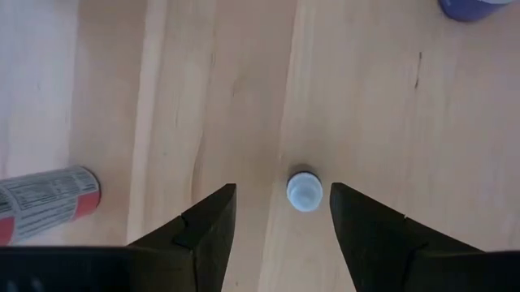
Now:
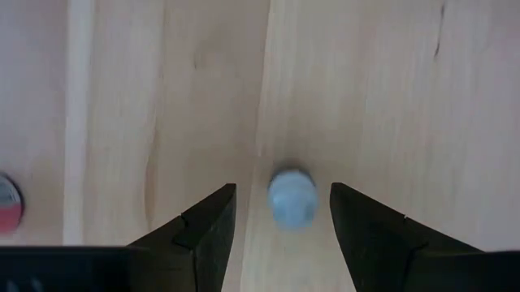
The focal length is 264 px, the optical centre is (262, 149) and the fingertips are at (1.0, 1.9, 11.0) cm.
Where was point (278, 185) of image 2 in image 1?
[294, 182]
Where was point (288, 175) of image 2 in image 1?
[301, 175]
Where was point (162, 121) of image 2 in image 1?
[207, 133]
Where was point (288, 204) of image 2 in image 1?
[301, 197]
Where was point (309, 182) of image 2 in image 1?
[317, 181]
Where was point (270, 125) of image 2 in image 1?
[289, 137]
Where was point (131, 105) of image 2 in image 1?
[184, 120]
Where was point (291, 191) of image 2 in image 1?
[303, 187]
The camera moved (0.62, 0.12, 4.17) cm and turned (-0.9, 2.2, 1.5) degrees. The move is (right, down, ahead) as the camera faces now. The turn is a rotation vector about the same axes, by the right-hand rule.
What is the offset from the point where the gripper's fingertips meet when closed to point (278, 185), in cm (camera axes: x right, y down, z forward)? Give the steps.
Match in image 1: (294, 182)
Lens distortion: small
Corrected for the turn = (294, 182) rotated by (0.9, -2.2, -1.5) degrees = (285, 177)
Disparity in y = 177 - 185 = -8 px, too small to triangulate
Estimated depth: about 9.8 cm
Right of the camera = (x - centre x) * depth / focal length = (278 - 262) * 9.8 / 264 = 0.6 cm
Down from the camera = (y - centre y) * depth / focal length = (185 - 149) * 9.8 / 264 = 1.3 cm
Offset = (right, down, depth) - fingertips = (0.6, 1.3, 9.8) - (1.0, 1.9, 11.0) = (-0.4, -0.6, -1.2) cm
Between the fingers? yes
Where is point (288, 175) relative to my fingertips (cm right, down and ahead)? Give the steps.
Match in image 1: (301, 175)
Lens distortion: small
Corrected for the turn = (301, 175) rotated by (0.9, -2.2, -1.5) degrees = (291, 170)
Disparity in y = 170 - 175 = -5 px, too small to triangulate
Estimated depth: about 10.0 cm
Right of the camera = (x - centre x) * depth / focal length = (288 - 262) * 10.0 / 264 = 1.0 cm
Down from the camera = (y - centre y) * depth / focal length = (175 - 149) * 10.0 / 264 = 1.0 cm
Offset = (right, down, depth) - fingertips = (1.0, 1.0, 10.0) - (1.0, 1.9, 11.0) = (0.0, -0.9, -1.0) cm
Between the fingers? maybe
